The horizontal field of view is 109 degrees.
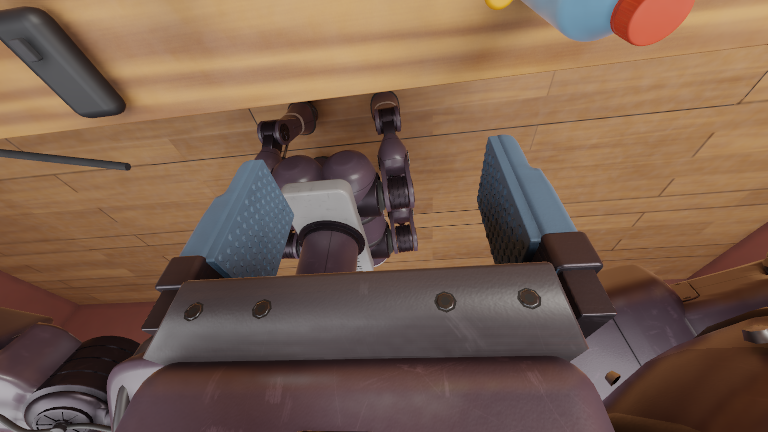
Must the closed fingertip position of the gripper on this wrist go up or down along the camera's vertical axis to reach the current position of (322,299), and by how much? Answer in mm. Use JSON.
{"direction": "down", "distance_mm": 36}

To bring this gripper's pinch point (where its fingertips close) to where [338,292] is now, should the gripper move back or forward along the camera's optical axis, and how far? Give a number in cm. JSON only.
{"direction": "back", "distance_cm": 6.4}

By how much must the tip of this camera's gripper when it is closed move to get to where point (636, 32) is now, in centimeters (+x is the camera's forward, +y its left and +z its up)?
(1.5, -13.5, 8.0)

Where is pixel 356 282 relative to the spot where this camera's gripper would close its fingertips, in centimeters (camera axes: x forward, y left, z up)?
(-6.3, 0.3, -3.3)

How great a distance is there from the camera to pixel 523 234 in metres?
0.082

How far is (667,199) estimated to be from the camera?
4.935ft

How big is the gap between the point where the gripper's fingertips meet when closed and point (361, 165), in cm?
60.9

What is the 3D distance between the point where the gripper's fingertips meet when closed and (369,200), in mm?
624

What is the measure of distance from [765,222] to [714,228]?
0.249 metres

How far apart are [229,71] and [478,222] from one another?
1.568 meters

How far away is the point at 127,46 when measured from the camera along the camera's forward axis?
0.300 meters

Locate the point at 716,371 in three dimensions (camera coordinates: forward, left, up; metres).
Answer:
(0.066, -0.080, -0.037)

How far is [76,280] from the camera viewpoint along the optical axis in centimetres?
235.0

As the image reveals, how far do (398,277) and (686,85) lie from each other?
62.55 inches

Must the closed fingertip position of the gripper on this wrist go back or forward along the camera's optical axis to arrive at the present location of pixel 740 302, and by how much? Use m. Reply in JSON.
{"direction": "forward", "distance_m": 0.042}

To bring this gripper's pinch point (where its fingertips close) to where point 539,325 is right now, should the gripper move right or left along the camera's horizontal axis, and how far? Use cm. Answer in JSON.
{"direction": "right", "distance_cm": 3.5}

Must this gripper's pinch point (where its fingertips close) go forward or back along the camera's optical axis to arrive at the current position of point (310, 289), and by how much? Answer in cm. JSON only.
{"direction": "back", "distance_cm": 6.2}

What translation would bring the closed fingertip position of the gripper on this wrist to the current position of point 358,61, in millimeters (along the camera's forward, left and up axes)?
(177, 25, 155)

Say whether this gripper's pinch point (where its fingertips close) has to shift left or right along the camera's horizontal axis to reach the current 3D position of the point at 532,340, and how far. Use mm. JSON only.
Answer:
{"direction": "right", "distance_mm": 32}

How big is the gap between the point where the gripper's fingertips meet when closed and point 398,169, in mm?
689
